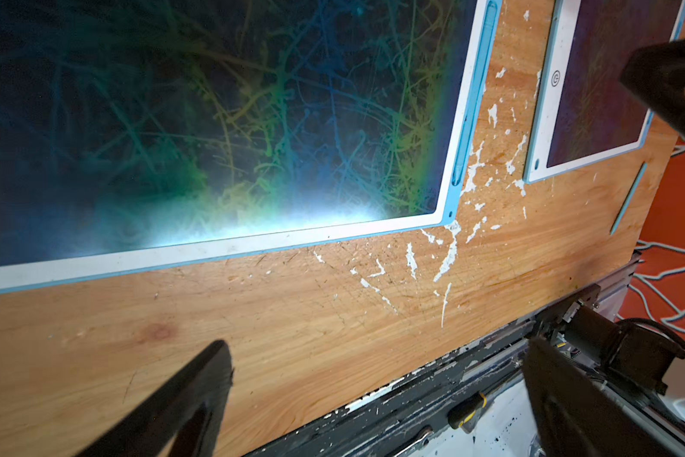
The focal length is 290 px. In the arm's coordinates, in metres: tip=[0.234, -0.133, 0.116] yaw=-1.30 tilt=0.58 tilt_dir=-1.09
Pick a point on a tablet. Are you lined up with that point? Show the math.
Tablet: pixel (621, 7)
Going straight down, the gripper lands at: (288, 234)
Offset right in the picture ≈ 0.347 m
Offset up in the picture ≈ 0.141 m
Picture right, in the arm's axes = (cos(yaw), sin(yaw)) = (cos(-1.30), sin(-1.30)) = (0.267, -0.964)
Picture up, in the arm's axes = (-sin(yaw), cos(yaw)) = (0.964, 0.267)
Move = offset right × picture right + offset up × picture up = 0.347 × (0.267, -0.964) + 0.141 × (0.964, 0.267) = (0.229, -0.297) m
Target = tip + move = (0.234, -0.133) + (0.229, -0.297) = (0.463, -0.430) m
Distance to move = √(0.229² + (-0.297)²) = 0.375 m
Lined up (within 0.02 m)? 0.375 ≥ 0.02, so no
